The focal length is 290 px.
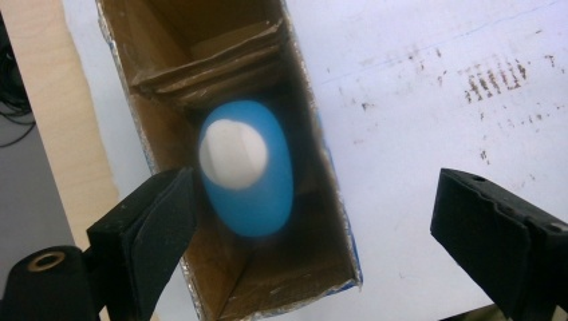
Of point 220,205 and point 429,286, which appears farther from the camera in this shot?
point 429,286

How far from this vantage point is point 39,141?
41.71 inches

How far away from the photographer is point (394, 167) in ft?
1.077

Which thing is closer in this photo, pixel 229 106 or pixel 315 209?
pixel 229 106

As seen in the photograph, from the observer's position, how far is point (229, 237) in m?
0.250

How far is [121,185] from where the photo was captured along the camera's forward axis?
13.76 inches

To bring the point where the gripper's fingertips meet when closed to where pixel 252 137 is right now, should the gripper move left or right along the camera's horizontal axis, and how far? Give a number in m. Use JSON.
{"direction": "left", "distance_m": 0.025}

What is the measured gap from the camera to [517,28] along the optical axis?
1.066ft

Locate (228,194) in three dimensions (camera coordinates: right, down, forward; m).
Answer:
(-0.029, 0.017, 0.150)

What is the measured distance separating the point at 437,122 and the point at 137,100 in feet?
0.993

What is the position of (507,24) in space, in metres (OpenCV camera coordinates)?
(0.251, -0.154, 0.325)

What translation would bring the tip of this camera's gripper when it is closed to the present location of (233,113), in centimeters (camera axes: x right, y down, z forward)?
(-3.6, -3.3, 4.0)

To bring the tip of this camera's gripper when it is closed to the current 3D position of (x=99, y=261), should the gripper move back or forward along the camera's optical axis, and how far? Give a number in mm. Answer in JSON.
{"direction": "back", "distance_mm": 52}

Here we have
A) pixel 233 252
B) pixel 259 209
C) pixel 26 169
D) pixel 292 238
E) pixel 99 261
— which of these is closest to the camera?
pixel 99 261

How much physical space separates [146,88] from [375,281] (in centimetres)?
30.2

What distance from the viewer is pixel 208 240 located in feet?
0.683

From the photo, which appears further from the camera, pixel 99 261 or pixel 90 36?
pixel 90 36

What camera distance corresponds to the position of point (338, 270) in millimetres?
191

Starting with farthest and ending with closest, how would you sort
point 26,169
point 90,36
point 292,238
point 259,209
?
1. point 26,169
2. point 90,36
3. point 292,238
4. point 259,209

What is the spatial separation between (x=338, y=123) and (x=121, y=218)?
0.288 metres

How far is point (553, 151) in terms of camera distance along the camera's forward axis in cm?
32.3

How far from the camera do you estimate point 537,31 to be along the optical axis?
1.063 feet

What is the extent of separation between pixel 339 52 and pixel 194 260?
0.267 meters

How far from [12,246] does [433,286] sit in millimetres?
1389

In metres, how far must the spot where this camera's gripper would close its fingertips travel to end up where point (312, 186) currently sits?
0.221

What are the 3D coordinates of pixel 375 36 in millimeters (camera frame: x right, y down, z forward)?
(104, -142, 330)

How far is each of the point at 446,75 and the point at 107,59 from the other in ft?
1.311
